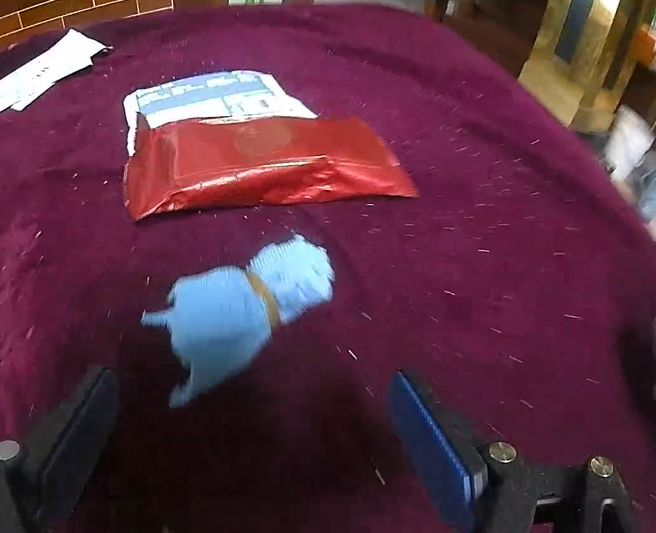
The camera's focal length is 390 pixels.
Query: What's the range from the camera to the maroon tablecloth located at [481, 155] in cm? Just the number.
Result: 28.8
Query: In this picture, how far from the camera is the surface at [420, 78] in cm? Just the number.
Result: 35.3
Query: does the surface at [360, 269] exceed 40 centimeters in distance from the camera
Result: no
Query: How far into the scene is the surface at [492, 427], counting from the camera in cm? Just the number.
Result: 16.2
